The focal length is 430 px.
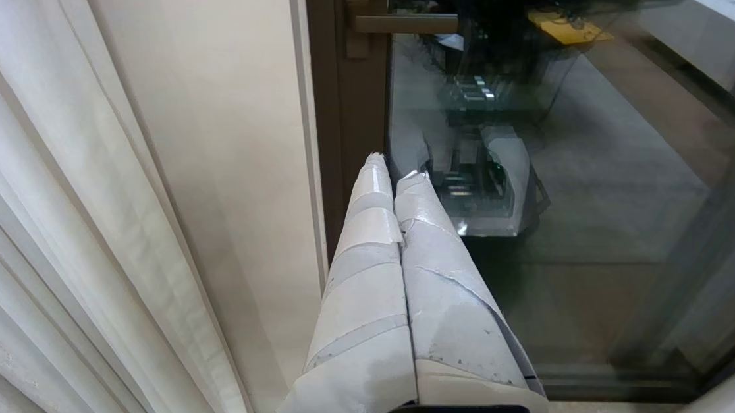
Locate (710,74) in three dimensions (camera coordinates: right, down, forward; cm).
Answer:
(47.1, -18.2, 59.9)

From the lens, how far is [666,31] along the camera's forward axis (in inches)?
22.06

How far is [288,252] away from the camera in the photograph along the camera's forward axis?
64.6 centimetres

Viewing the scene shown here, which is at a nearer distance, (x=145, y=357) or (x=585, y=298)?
(x=145, y=357)

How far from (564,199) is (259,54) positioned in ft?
1.820

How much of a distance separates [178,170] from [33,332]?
0.245 meters

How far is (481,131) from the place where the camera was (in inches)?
25.47

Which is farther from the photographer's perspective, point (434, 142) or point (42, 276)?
point (434, 142)

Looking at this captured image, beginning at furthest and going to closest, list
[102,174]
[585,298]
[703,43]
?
[585,298], [703,43], [102,174]

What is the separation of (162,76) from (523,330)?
35.68 inches

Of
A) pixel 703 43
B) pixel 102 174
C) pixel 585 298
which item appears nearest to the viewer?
pixel 102 174

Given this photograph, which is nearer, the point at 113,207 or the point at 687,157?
the point at 113,207

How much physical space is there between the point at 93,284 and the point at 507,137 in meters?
0.579

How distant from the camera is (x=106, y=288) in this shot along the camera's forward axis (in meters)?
0.457

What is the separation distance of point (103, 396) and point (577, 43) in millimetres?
807

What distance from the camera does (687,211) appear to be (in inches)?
29.83

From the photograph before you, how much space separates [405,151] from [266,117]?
0.238 m

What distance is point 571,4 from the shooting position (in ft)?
1.762

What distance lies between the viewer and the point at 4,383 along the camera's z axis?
536 millimetres

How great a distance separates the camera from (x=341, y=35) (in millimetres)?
528

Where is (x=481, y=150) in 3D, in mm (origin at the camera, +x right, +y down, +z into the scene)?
(175, -86, 669)

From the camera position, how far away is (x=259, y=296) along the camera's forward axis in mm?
710

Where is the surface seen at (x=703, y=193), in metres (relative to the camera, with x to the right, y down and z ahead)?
(0.570, -0.021, 0.732)
